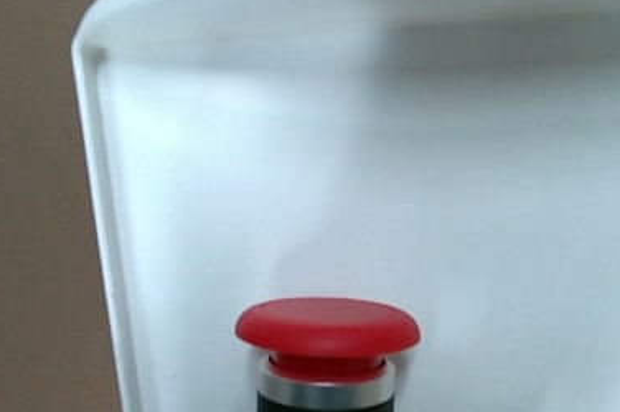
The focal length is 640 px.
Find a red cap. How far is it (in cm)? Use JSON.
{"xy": [322, 338], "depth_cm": 12.3}
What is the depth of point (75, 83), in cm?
28.2
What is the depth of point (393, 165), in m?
0.142
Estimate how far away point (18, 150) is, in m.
0.286
